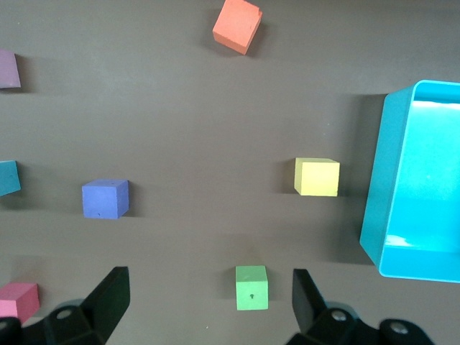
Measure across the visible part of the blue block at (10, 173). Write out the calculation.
Real size ~ 6.1 cm
Edge pixels: (10, 161), (10, 192)
Apparent size = 192 - 161 = 31 px
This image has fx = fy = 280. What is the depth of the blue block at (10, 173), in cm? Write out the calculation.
Depth = focal length * real size / apparent size = 280 * 6.1 / 31 = 55.1 cm
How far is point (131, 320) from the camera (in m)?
0.604
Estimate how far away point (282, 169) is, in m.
0.540
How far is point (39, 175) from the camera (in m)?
0.551
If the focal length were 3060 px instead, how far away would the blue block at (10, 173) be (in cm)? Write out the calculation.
Depth = focal length * real size / apparent size = 3060 * 6.1 / 31 = 602.1 cm
